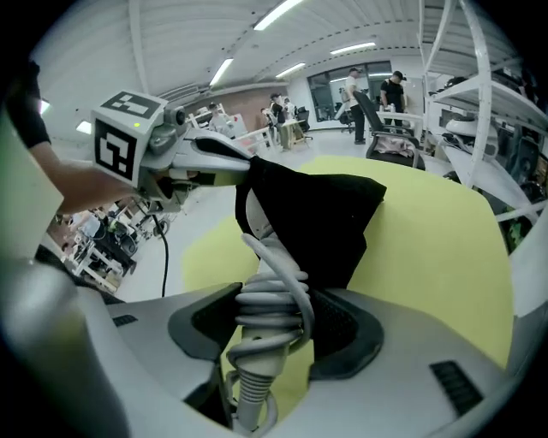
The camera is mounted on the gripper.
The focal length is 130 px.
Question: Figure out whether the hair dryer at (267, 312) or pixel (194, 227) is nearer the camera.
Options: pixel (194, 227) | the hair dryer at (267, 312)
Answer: the hair dryer at (267, 312)

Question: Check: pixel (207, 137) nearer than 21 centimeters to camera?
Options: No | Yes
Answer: Yes

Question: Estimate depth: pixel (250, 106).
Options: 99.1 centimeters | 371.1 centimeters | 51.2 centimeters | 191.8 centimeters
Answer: 371.1 centimeters

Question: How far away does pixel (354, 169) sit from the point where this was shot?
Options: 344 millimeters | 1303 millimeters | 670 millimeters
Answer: 344 millimeters

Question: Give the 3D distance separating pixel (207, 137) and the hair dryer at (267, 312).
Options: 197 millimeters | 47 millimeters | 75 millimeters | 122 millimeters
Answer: 197 millimeters

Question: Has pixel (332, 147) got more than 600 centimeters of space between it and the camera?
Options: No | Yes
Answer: No

